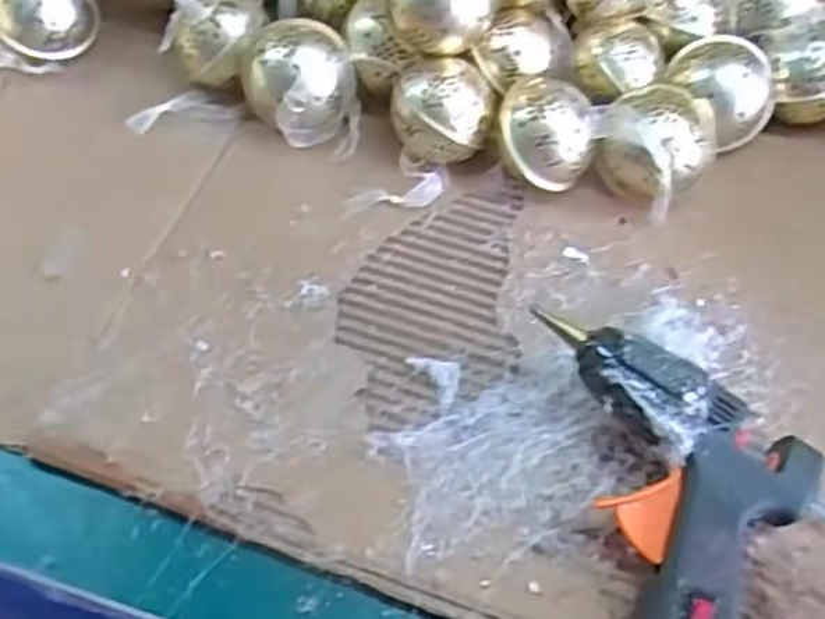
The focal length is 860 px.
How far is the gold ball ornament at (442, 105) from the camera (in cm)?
46.7
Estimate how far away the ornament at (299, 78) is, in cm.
47.8
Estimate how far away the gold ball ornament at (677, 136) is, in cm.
45.2
